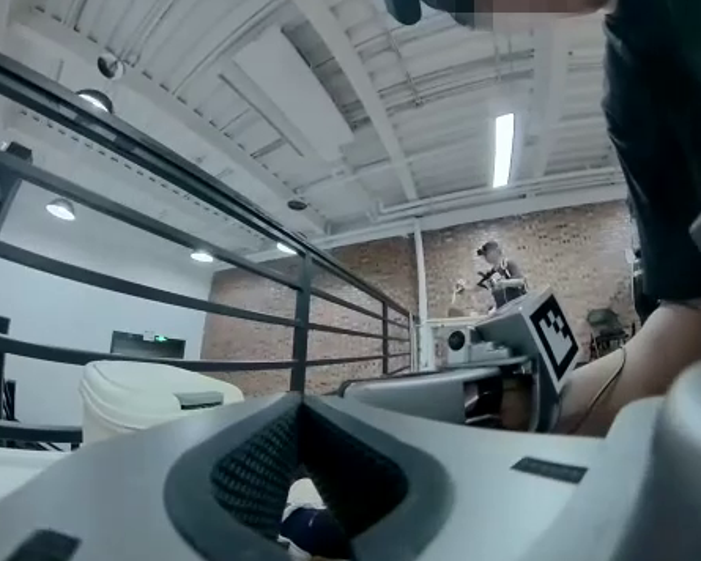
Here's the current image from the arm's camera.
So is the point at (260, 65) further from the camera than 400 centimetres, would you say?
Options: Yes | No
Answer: No
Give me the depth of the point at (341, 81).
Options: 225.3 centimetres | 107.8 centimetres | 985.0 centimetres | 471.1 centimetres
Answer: 225.3 centimetres
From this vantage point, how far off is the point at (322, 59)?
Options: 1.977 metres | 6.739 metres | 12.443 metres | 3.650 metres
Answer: 1.977 metres
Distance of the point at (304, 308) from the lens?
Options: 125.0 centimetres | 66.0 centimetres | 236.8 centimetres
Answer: 125.0 centimetres
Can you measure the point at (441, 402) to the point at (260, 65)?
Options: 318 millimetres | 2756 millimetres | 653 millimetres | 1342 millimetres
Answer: 2756 millimetres
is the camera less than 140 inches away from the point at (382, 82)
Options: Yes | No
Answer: Yes
